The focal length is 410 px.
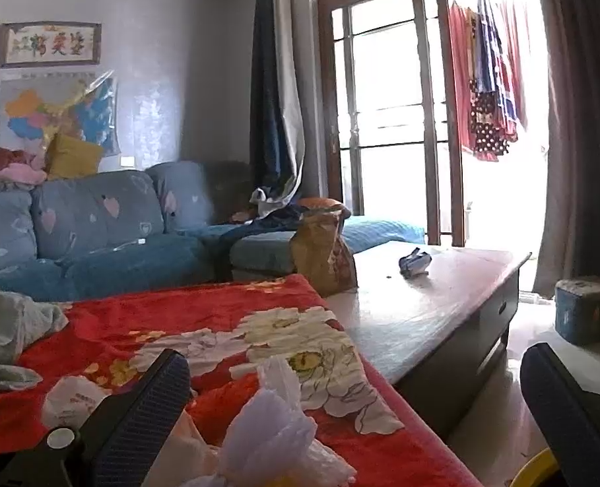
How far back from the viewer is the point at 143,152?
3.150m

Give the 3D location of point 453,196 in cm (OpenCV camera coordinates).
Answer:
(97.5, -30.6, 247.2)

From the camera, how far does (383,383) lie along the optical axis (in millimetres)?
431

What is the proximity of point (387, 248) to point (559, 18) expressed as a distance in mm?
1476

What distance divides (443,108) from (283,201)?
1.278 meters

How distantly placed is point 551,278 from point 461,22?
6.162 feet

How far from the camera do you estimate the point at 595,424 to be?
63 millimetres

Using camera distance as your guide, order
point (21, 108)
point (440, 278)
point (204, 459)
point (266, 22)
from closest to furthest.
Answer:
1. point (204, 459)
2. point (440, 278)
3. point (21, 108)
4. point (266, 22)

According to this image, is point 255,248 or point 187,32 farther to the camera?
point 187,32

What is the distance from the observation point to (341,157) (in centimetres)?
303.7

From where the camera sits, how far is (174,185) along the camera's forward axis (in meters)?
3.045

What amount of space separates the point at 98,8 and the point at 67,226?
182.4cm

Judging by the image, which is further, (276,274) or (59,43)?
(59,43)

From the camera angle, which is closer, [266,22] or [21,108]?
[21,108]

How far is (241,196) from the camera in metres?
3.296

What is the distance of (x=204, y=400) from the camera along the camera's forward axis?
0.334m

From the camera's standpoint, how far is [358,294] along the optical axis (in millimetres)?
1209

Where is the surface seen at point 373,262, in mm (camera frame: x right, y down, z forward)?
(290, 75, 1603)

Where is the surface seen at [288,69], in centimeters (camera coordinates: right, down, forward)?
(-11.0, -131.4, 289.9)

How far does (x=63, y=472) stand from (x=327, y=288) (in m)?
1.170

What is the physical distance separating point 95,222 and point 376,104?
7.034 feet

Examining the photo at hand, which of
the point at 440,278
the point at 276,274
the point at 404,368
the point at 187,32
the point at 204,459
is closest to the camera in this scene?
the point at 204,459

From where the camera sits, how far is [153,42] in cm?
307.3
